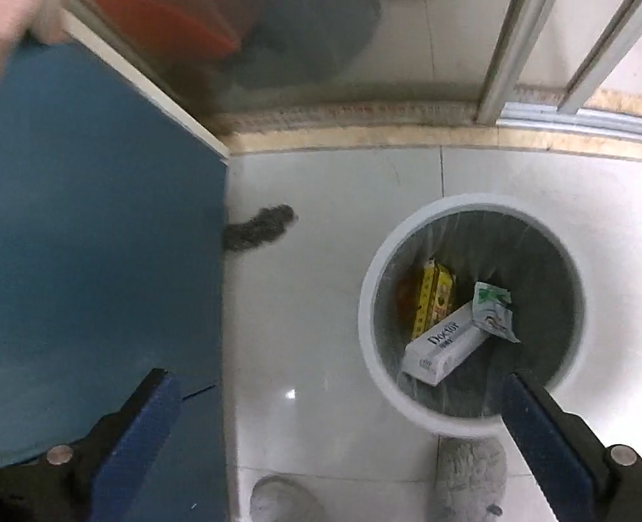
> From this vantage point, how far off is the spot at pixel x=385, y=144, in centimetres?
About 67.1 centimetres.
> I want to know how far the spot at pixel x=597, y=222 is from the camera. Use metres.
About 0.587 metres.
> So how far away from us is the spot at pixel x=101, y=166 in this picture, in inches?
About 12.3 inches.
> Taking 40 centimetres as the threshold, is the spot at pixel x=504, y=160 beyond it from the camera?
Yes.
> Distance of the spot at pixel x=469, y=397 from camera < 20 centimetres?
No.
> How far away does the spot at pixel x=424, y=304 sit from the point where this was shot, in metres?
About 0.499 metres.
